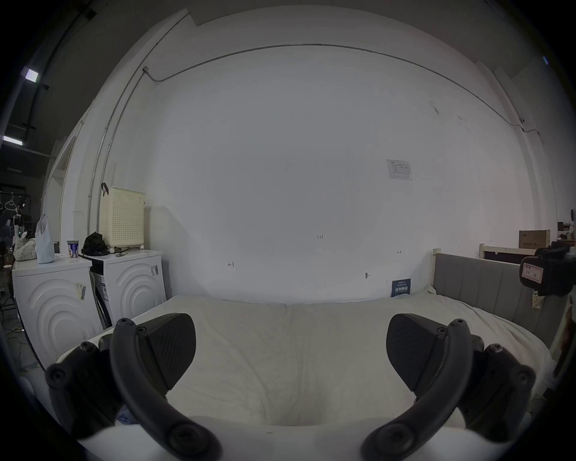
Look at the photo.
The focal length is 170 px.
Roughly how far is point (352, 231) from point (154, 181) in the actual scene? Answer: about 181.2 cm
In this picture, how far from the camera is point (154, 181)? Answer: about 128.5 cm
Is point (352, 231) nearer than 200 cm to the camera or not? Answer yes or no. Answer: yes
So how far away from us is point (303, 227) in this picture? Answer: about 116.9 cm
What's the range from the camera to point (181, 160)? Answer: about 126.0 cm
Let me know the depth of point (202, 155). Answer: about 124.1 cm
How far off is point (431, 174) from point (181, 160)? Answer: about 221.6 cm
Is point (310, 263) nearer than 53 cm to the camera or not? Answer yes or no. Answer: no
